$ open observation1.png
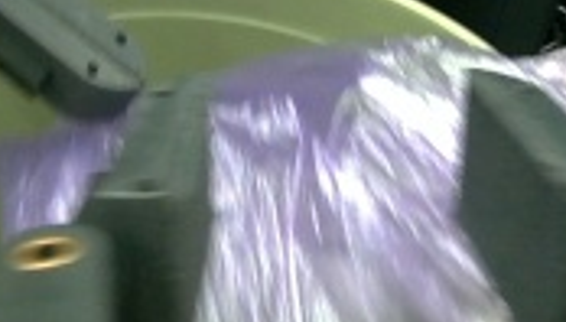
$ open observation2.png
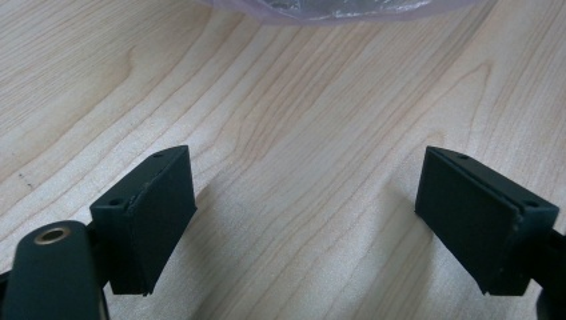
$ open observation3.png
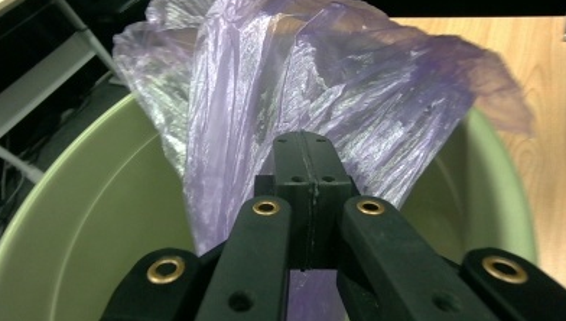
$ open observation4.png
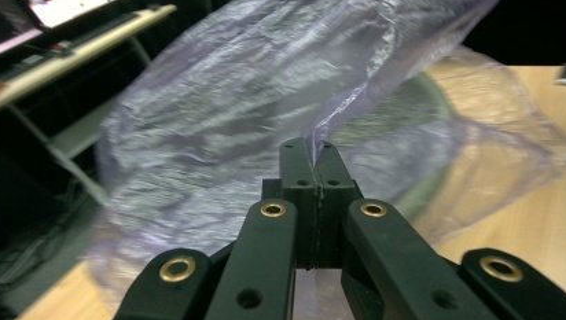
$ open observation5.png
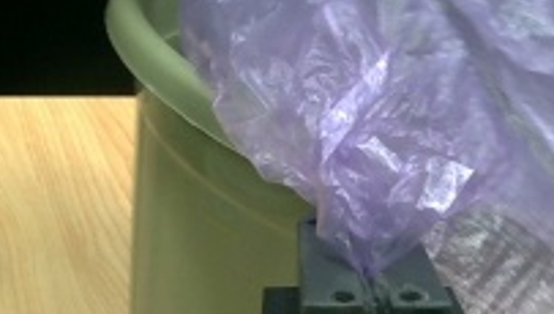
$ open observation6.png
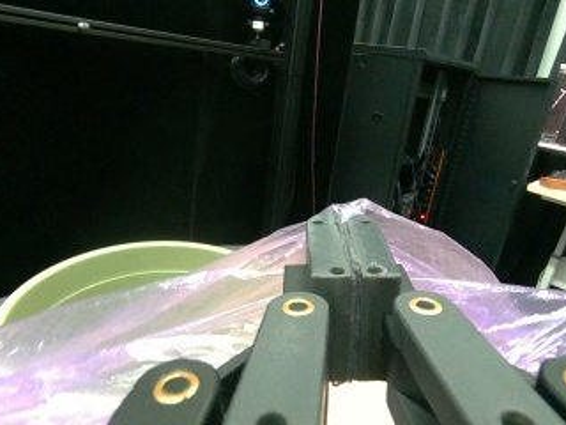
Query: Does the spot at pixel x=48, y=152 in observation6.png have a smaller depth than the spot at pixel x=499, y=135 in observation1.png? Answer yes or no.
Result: No.
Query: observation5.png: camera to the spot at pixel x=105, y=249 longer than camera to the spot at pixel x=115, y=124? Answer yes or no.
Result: No.
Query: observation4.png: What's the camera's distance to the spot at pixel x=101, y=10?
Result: About 167.6 cm.
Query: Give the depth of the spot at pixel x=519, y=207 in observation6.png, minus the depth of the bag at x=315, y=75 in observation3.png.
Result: 141.8 cm.
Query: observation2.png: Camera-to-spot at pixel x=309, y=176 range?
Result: About 10.8 cm.
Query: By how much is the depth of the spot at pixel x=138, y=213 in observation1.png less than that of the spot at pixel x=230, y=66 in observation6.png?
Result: 138.4 cm.
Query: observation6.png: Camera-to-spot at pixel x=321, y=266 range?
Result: About 8.2 cm.
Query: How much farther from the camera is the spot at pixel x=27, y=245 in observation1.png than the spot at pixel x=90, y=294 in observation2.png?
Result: 2.2 cm.
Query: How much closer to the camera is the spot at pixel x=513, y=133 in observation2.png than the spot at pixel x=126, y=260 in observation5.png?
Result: 25.7 cm.
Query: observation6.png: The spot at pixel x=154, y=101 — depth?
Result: About 132.4 cm.
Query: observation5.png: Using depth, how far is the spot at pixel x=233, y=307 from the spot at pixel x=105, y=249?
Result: About 21.7 cm.
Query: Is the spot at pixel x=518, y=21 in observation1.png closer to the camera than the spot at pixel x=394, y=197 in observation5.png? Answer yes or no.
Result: No.
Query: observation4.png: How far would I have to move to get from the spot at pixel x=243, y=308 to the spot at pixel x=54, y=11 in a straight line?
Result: About 203.1 cm.
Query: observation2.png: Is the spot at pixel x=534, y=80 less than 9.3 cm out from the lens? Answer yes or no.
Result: No.
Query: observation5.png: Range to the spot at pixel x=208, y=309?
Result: About 19.1 cm.
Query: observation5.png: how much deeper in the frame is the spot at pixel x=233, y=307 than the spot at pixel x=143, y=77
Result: About 2.4 cm.
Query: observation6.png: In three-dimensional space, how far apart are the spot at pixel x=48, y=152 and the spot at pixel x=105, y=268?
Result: About 99.4 cm.
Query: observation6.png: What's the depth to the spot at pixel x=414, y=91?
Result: About 149.1 cm.
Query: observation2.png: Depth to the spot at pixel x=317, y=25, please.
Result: About 14.3 cm.
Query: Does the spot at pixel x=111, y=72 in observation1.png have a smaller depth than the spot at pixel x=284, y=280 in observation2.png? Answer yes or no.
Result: No.
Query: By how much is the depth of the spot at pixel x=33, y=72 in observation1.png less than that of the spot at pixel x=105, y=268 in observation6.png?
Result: 20.2 cm.
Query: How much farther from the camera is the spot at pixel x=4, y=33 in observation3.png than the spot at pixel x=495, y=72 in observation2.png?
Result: 135.2 cm.
